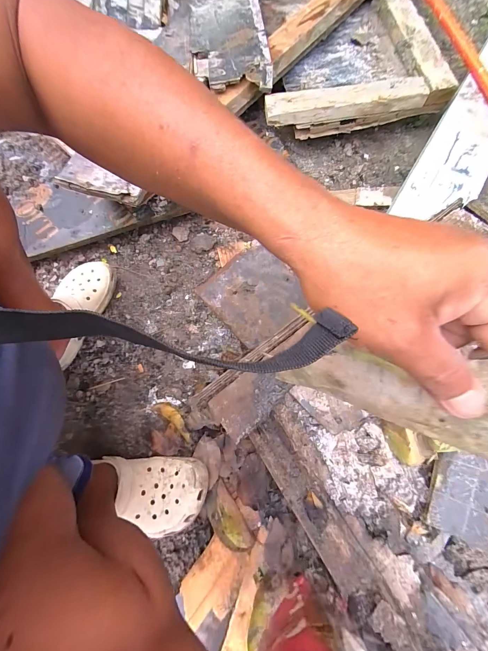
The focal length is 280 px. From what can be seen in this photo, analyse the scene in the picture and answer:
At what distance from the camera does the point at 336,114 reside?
697 mm

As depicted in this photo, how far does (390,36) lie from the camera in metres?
0.791

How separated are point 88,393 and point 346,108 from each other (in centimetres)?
93.0

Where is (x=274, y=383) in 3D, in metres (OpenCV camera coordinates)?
(0.039, 0.074, 0.361)

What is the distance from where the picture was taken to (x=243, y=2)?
2.460 feet

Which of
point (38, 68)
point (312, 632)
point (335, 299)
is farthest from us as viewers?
point (312, 632)

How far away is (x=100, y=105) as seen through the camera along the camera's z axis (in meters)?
0.160

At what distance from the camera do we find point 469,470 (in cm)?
53.9

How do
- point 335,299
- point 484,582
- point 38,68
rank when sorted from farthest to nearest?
point 484,582 → point 38,68 → point 335,299

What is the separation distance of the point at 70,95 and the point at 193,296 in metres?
0.553

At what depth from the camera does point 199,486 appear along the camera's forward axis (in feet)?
1.642

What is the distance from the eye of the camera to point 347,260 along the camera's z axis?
12.6 centimetres

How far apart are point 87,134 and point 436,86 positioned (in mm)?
897

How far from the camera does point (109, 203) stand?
2.371ft

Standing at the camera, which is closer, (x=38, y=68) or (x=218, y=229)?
(x=38, y=68)

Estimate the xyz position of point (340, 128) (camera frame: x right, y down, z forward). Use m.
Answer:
(0.268, -0.549, 0.744)

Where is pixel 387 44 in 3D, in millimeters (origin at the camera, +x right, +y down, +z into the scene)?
(430, -845, 790)

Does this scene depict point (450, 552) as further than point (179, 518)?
Yes

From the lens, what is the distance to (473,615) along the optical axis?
50.5 centimetres

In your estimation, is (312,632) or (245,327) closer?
(312,632)

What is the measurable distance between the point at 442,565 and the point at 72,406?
2.563ft

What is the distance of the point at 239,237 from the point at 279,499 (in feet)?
2.055

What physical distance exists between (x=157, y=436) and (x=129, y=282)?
1.252ft
